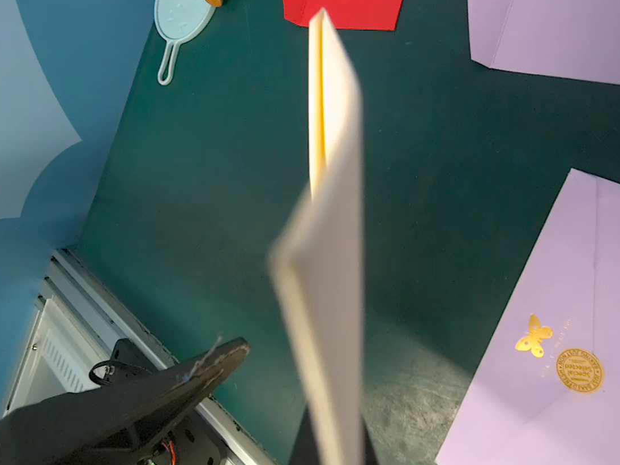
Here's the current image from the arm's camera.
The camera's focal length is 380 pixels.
what is distance of the spot at pixel (x=56, y=265) to the camera
I'd estimate 23.4 inches.
Give me the depth of the spot at pixel (x=188, y=130).
It's about 18.6 inches away.
how far is the spot at pixel (x=236, y=352) from the spot at pixel (x=56, y=265) in real life
Best guess: 21.8 inches.
Find the distance between the spot at pixel (x=573, y=158) and the camera.
Estimated at 10.2 inches.
Please determine how far apart the spot at pixel (x=525, y=323) and the spot at pixel (x=234, y=190) are.
Looks like 11.8 inches.
Work out how far the spot at pixel (x=234, y=190) is from the camera's viewpoint.
16.7 inches.
